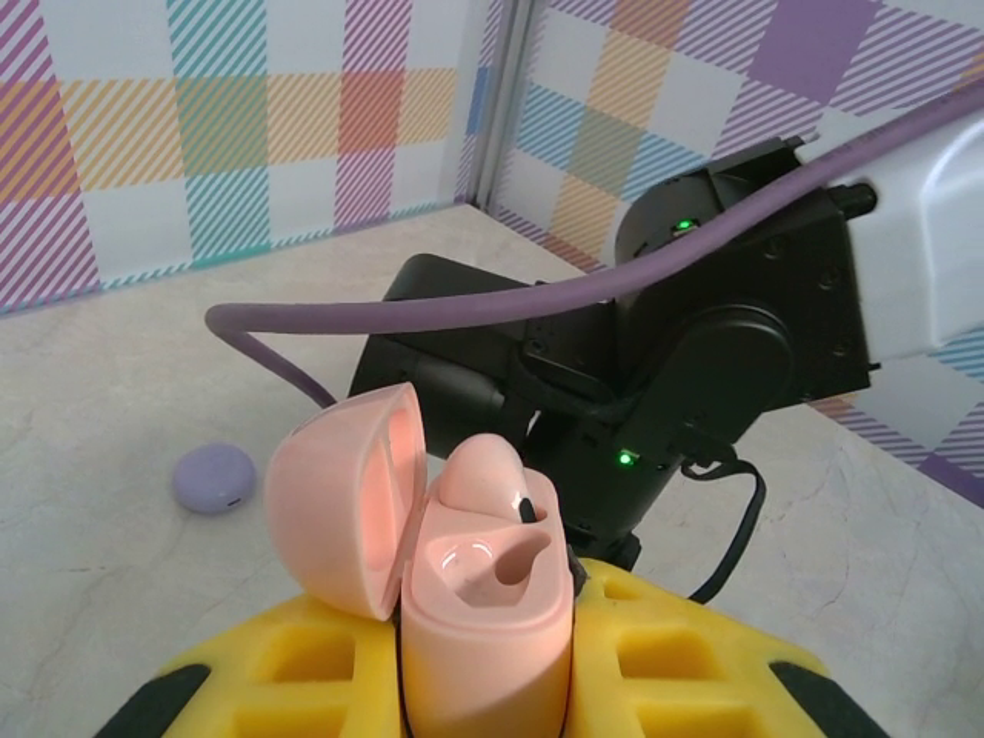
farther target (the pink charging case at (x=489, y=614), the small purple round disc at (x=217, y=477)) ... The small purple round disc
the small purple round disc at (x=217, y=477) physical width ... 5 centimeters
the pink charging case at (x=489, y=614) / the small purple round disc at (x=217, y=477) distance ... 36 centimeters
